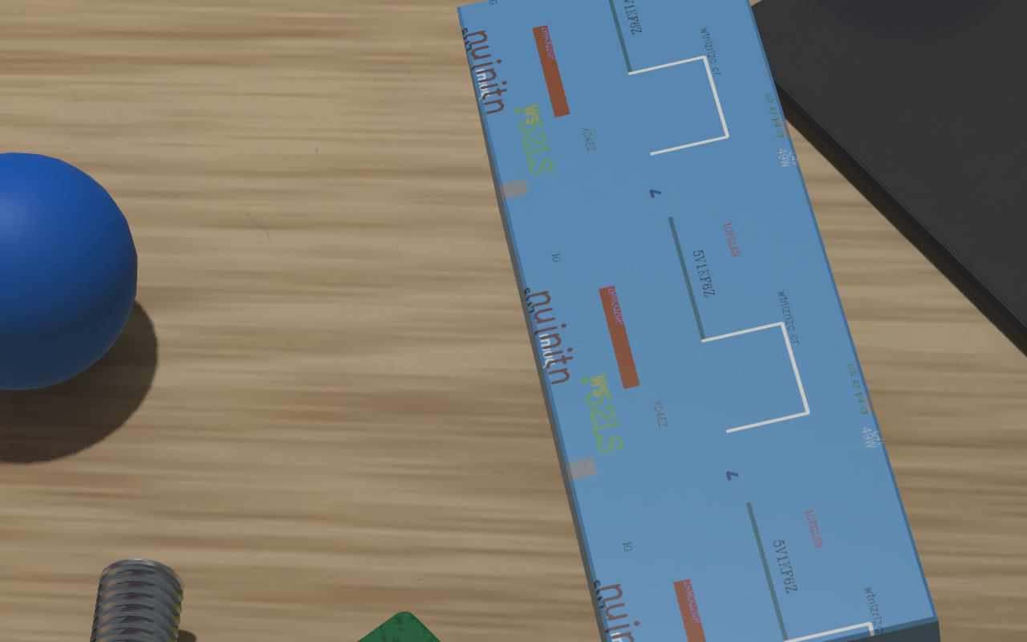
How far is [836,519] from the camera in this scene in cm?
85.0

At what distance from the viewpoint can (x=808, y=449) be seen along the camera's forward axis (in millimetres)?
863

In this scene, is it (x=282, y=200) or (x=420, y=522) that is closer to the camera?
(x=420, y=522)

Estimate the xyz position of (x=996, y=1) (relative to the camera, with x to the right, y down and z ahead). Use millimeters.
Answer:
(120, -79, 1027)

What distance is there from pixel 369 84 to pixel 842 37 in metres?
0.12

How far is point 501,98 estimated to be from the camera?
0.94 meters

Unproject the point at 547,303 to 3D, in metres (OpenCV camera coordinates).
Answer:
(0.007, -0.004, 0.898)

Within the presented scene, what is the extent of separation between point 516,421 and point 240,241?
0.09m

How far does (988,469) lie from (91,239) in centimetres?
21.5

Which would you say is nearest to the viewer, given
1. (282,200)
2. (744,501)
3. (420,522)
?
(744,501)

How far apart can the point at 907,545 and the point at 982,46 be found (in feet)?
0.69

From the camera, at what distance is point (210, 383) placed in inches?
39.09

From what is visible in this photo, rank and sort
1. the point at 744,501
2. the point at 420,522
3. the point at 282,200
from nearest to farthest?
the point at 744,501 → the point at 420,522 → the point at 282,200

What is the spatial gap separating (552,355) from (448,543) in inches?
3.18

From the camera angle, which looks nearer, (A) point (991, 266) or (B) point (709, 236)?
(B) point (709, 236)

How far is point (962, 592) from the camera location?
0.92 meters

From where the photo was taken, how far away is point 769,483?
2.817 feet

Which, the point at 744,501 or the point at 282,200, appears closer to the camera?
the point at 744,501

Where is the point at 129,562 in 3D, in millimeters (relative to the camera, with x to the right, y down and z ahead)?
(-86, 54, 930)

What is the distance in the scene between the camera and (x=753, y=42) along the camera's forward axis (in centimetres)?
94.0

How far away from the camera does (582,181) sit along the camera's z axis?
3.017ft

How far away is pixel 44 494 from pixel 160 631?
70 mm

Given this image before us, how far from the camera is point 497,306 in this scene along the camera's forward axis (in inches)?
39.22
